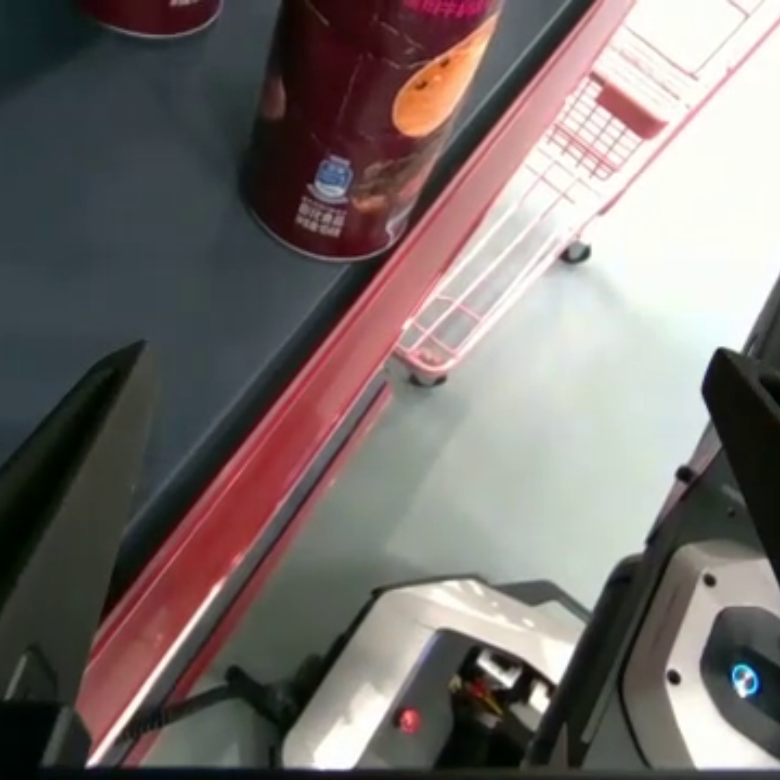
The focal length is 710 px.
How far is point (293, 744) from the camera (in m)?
0.884
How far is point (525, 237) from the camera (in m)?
1.562
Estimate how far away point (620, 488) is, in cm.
145.9
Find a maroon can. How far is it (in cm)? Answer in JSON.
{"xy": [375, 57], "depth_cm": 19.4}
